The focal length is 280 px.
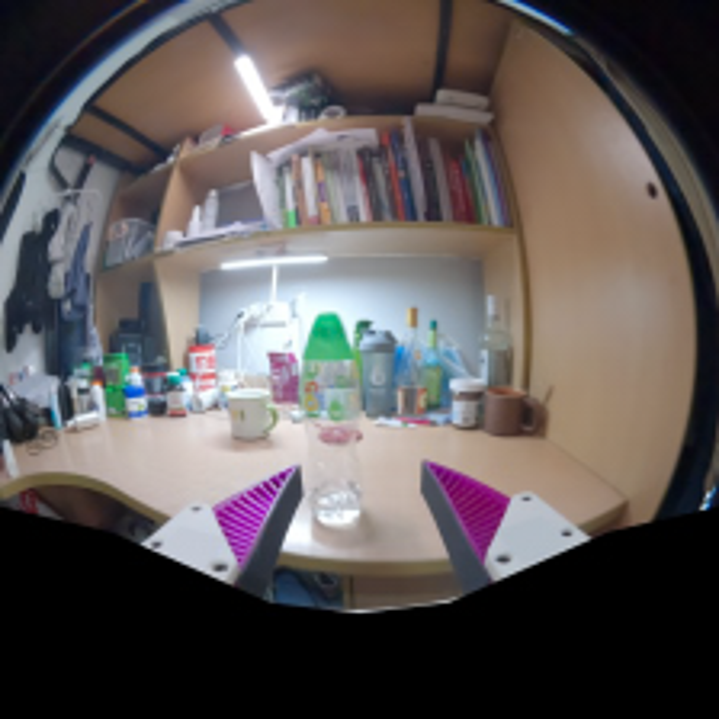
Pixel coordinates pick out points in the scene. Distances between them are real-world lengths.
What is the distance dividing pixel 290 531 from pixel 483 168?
0.840m

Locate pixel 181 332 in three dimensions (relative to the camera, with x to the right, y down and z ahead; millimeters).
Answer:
(-590, -86, 792)

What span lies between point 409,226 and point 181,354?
2.574 ft

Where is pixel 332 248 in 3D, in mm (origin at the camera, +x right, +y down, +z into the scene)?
(-75, -298, 725)

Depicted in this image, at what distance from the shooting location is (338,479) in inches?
10.69

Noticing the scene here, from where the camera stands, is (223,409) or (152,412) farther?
(223,409)

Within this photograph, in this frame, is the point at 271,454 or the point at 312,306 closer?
the point at 271,454

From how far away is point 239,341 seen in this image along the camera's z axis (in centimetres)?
101.3

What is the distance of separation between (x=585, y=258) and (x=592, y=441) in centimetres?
30.3

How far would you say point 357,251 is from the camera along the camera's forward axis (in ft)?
2.531

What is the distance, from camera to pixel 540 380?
527 millimetres

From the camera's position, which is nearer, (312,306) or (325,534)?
(325,534)

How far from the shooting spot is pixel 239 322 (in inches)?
35.08

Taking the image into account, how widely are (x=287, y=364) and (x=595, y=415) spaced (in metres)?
0.742

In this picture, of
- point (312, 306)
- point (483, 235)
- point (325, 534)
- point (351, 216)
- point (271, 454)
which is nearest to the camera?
point (325, 534)

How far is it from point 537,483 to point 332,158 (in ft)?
2.767

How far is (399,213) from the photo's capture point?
0.594 meters

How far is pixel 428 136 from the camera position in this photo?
1.973ft

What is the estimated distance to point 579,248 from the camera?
343 mm

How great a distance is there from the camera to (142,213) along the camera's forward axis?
2.771 feet

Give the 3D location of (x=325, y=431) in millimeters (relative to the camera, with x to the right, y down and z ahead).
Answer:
(-33, 71, 263)

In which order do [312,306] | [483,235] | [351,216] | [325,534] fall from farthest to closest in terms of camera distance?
[312,306]
[351,216]
[483,235]
[325,534]

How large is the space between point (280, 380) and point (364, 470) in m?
0.469
